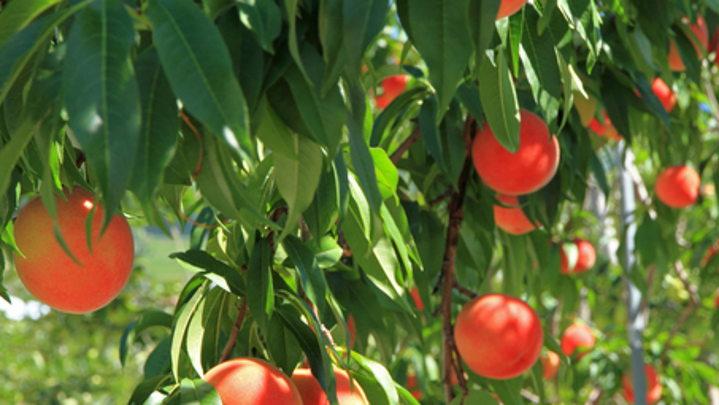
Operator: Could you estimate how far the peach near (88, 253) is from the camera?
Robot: approx. 95.6 centimeters
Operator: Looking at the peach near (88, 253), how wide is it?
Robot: approx. 8.3 centimeters
